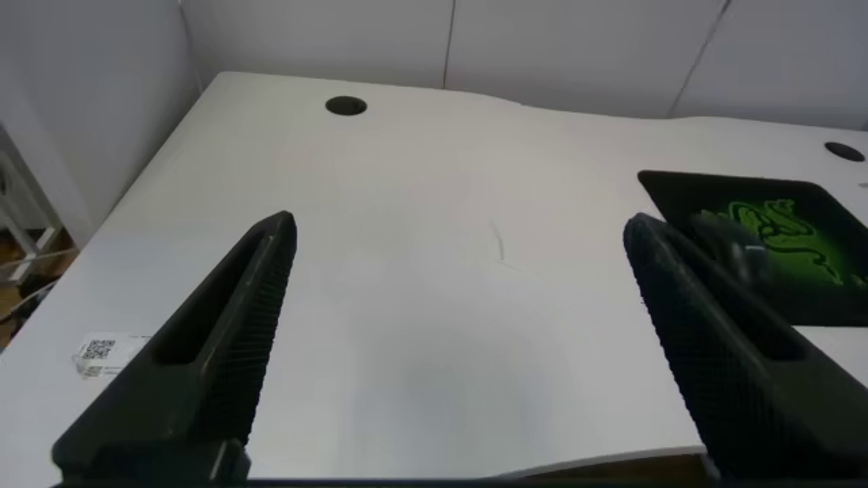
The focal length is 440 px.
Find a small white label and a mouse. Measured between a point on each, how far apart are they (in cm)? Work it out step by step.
Small white label: at (110, 347), depth ≈ 32.1 cm
Mouse: at (734, 246), depth ≈ 45.3 cm
Gap in the image plane ≈ 56.0 cm
Depth gap = 45.3 - 32.1 = 13.2 cm
Total distance = √(gap in the image plane² + depth gap²) = √(56.0² + 13.2²) = 57.5 cm
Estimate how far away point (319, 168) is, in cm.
51.4
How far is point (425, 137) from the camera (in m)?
0.590
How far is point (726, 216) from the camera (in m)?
0.537
